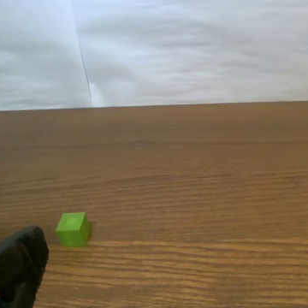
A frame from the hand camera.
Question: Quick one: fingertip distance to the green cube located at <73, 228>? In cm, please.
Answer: The gap between the jaw tips and the green cube located at <73, 228> is about 24.4cm.

